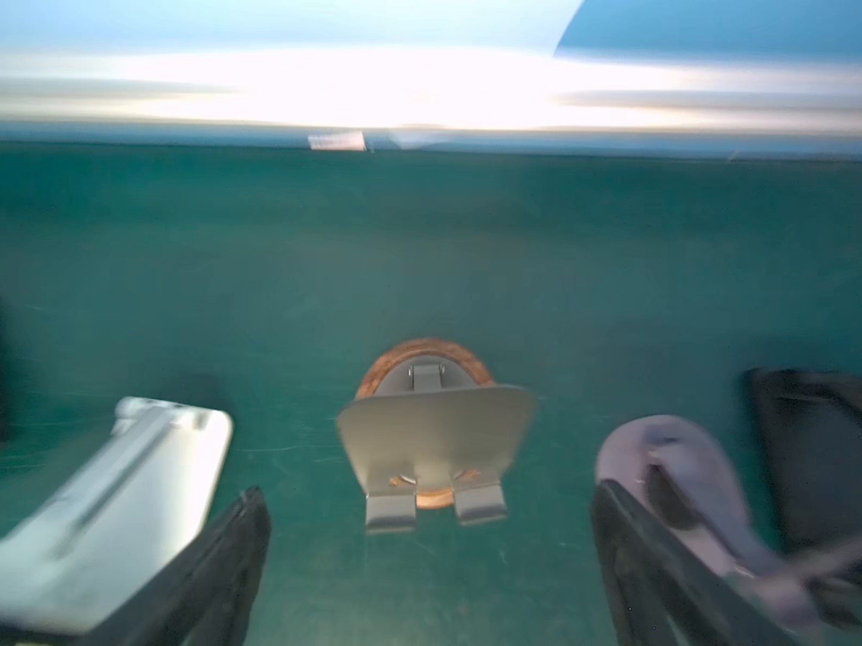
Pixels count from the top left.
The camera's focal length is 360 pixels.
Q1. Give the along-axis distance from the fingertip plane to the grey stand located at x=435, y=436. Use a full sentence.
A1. The forward offset of the grey stand located at x=435, y=436 from the gripper's fingertips along the tool axis is 1.5 in.

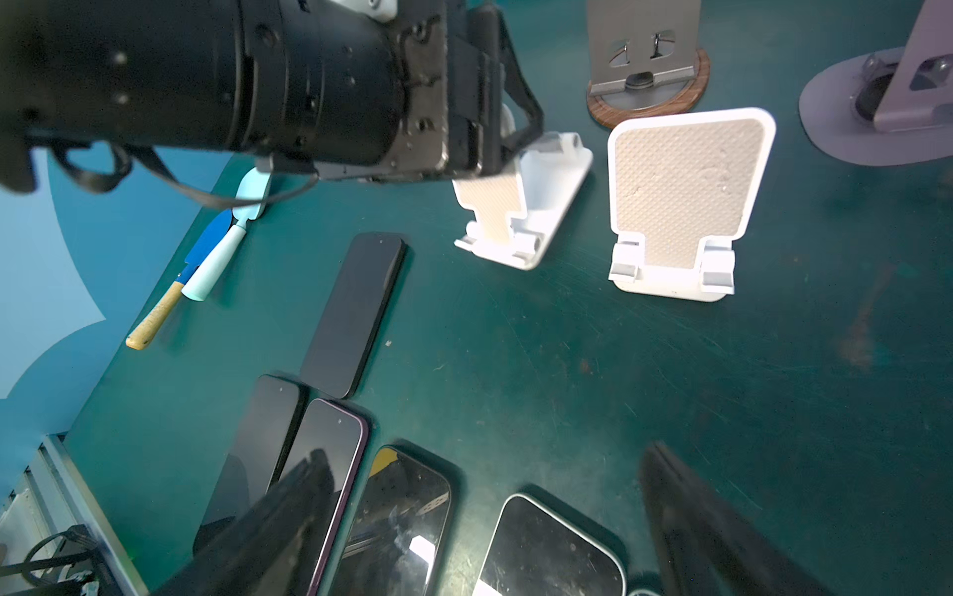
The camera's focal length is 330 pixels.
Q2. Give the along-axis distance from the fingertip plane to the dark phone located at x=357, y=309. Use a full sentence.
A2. The forward offset of the dark phone located at x=357, y=309 from the gripper's fingertips along the tool axis is 8.3 in.

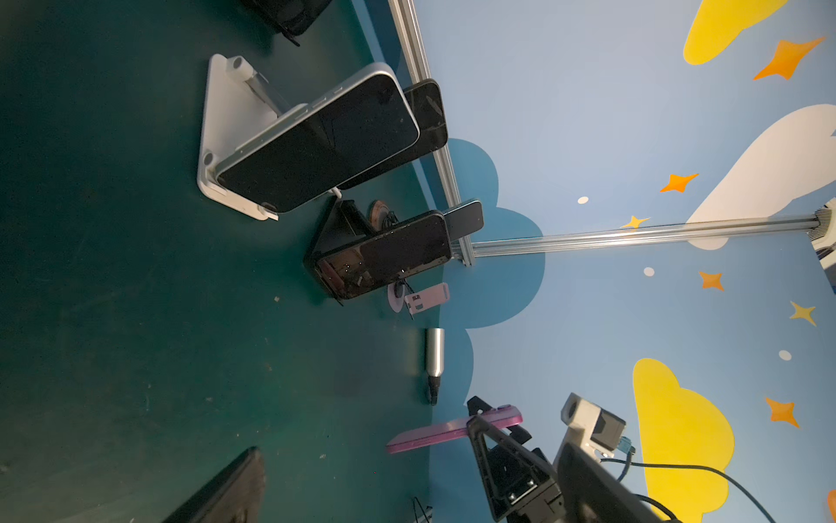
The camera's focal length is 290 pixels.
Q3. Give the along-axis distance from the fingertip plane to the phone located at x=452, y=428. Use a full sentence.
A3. The forward offset of the phone located at x=452, y=428 from the gripper's fingertips along the tool axis is 6.4 in.

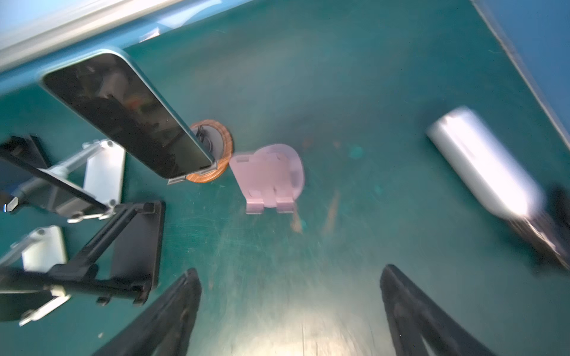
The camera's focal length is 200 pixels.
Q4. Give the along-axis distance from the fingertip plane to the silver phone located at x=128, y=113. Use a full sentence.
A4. The forward offset of the silver phone located at x=128, y=113 from the gripper's fingertips along the tool axis is 4.7 in.

